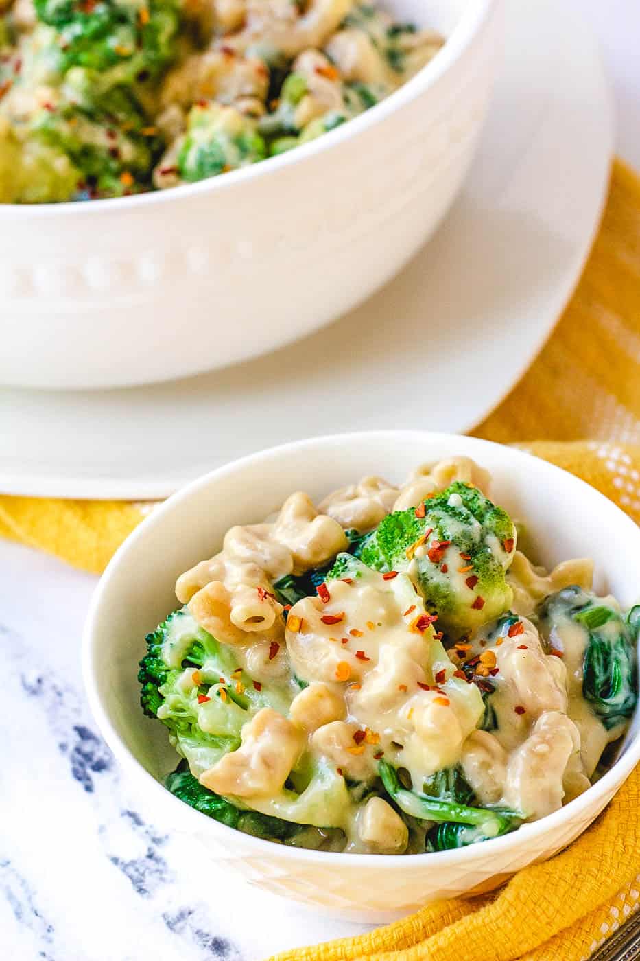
Can you tell how far the cheesy pasta dish seen at (x=388, y=673) is from the camera (centimetres)? No need to be exact.
=> 40 cm
Please tell me the depth of the broccoli floret seen at (x=448, y=554) as seen from the camera. I need it in centimetres. No need to be exact.
=> 42 cm
Give me the depth of the point at (x=104, y=444). I need it in centimetres. No need to be exact.
=> 55 cm
